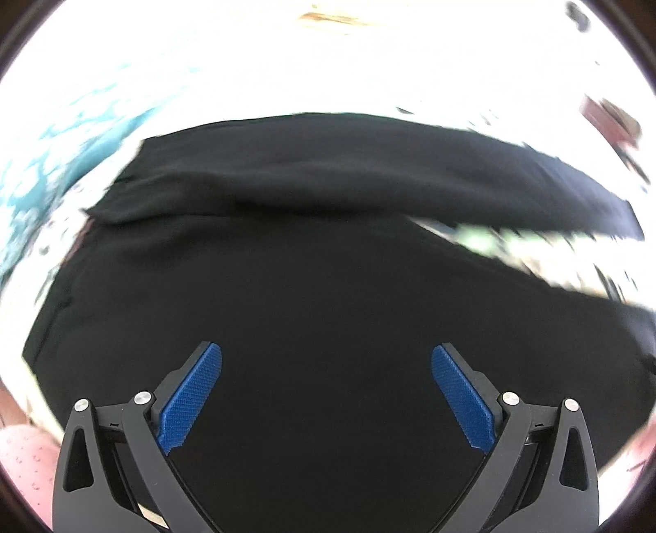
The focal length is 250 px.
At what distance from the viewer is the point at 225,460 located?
92 millimetres

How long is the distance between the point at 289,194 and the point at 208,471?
17.1cm

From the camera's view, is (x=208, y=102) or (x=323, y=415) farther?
(x=208, y=102)

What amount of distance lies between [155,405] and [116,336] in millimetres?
104

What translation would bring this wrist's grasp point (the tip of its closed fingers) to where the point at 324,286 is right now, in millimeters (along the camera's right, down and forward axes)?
(0, -26, 7)

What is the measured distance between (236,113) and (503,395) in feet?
1.27

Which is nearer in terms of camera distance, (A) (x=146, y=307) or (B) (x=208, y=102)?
(A) (x=146, y=307)

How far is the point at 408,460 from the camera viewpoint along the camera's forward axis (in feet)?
0.30

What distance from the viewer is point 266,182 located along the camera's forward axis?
0.528 feet

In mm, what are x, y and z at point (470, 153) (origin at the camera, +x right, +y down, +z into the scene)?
(168, -135, 233)

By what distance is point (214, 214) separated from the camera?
0.524 ft

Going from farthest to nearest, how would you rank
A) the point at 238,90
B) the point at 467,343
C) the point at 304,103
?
the point at 238,90, the point at 304,103, the point at 467,343

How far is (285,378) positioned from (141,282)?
4.62 inches

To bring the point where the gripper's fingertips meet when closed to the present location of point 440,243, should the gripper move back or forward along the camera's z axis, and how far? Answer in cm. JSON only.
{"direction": "forward", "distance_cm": 2.1}

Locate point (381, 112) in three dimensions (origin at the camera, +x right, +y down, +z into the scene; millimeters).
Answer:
(75, -207, 279)

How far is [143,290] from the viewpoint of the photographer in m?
0.14

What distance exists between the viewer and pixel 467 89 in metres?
0.34

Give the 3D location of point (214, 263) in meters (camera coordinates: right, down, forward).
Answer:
(-0.067, -0.004, 0.144)

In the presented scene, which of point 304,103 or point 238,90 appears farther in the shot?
point 238,90

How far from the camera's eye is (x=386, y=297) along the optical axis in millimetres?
134

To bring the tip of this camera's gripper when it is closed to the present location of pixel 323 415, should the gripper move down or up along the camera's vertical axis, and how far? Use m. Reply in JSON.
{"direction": "down", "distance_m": 0.033}

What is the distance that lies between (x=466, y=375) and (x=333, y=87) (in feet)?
1.34

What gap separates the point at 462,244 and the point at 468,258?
0.02m

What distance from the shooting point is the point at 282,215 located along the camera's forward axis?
0.520 ft

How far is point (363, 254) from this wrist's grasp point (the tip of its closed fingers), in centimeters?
5.2

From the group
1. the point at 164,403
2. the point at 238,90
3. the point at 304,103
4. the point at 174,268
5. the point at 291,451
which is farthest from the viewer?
the point at 238,90

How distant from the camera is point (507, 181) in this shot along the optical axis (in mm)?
210
